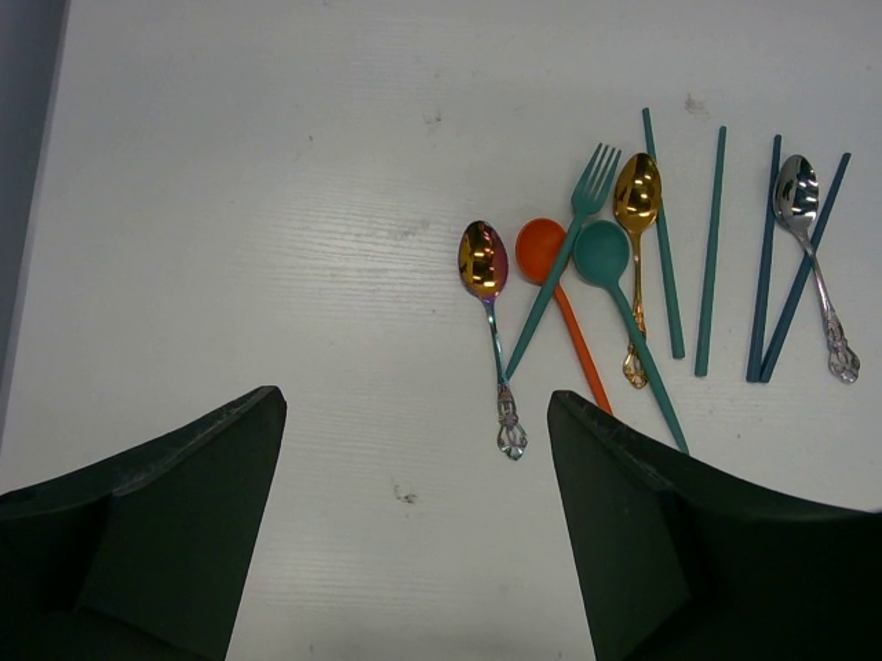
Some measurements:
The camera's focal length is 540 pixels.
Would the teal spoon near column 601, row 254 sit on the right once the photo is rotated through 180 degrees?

No

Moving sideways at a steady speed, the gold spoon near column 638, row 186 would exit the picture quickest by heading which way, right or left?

Right

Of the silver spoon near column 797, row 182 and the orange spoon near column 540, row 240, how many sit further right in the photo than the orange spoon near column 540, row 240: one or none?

One

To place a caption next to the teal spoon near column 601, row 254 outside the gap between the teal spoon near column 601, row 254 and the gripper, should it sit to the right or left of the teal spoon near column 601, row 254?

Right

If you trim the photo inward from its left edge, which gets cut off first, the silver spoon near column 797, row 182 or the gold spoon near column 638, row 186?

The gold spoon

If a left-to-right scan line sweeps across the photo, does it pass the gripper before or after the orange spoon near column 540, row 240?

Before

